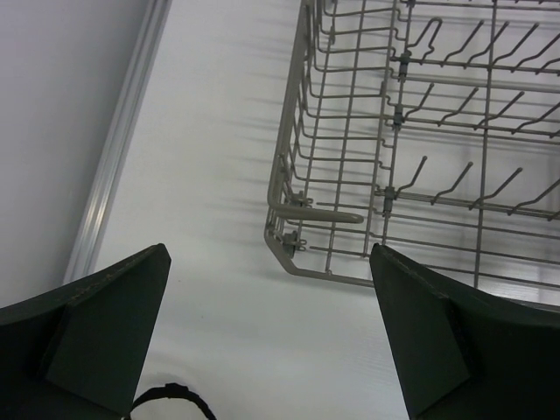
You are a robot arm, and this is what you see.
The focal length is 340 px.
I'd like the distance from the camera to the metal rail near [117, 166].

The camera is 51.3 centimetres from the metal rail near [117, 166].

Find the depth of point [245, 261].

It's 45.7 centimetres away.

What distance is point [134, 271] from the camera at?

It's roughly 11.5 centimetres from the lens.

